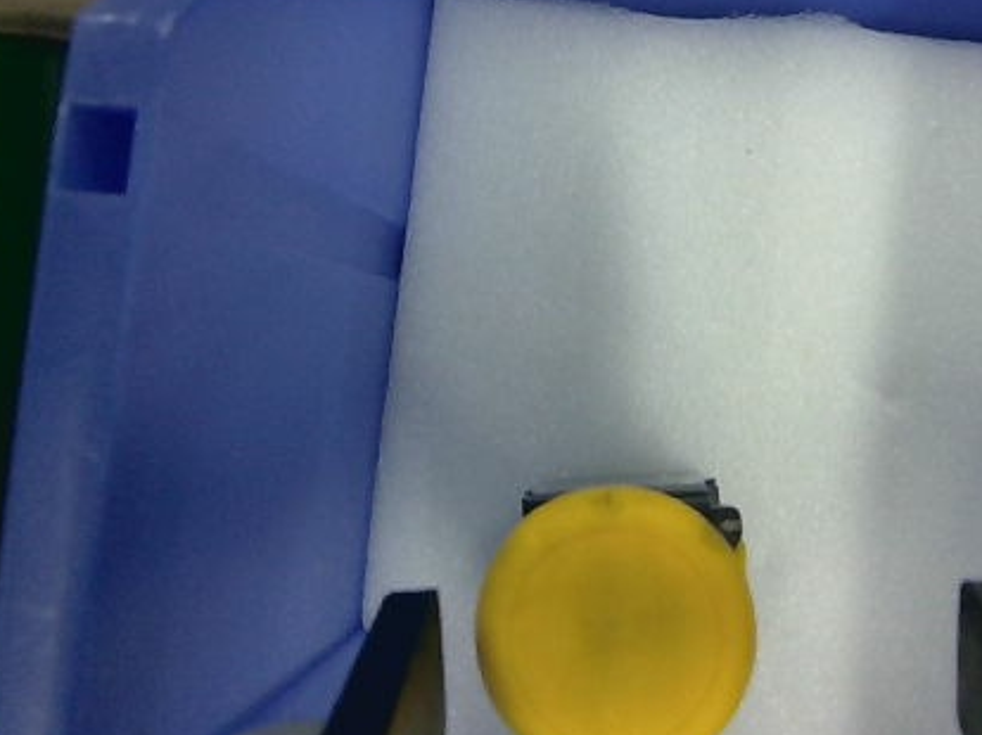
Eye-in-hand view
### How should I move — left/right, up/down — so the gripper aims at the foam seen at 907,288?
right: 48 mm, then up: 39 mm

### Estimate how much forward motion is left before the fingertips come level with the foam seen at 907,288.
approximately 72 mm

